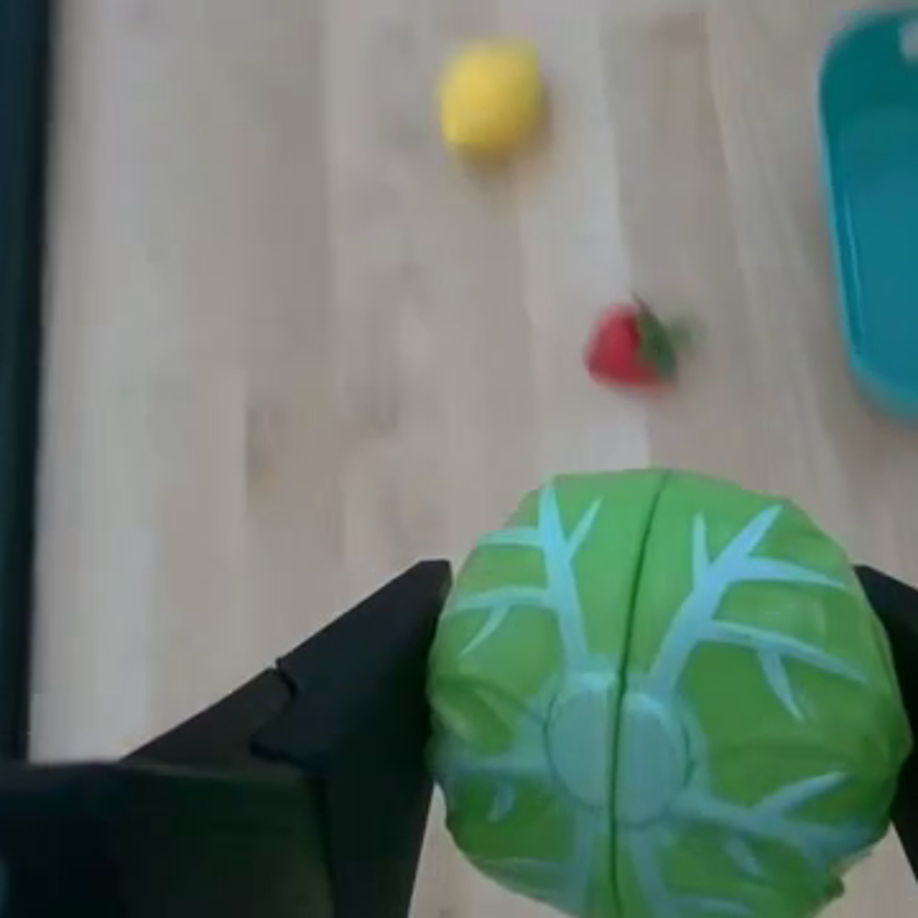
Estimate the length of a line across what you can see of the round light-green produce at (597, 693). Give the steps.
True size ≈ 4.6 cm
Opposite edges: (427, 693), (898, 693)
Size in the image = 898 − 427 = 471 px
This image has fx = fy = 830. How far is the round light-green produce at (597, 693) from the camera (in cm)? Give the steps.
Depth = focal length × true size ÷ size in the image = 830 × 4.6 ÷ 471 = 8.1 cm
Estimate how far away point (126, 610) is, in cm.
37.5
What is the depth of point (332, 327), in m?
0.384
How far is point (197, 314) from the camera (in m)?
0.399
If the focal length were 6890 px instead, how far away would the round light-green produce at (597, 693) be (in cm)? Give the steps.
Depth = focal length × true size ÷ size in the image = 6890 × 4.6 ÷ 471 = 67.3 cm
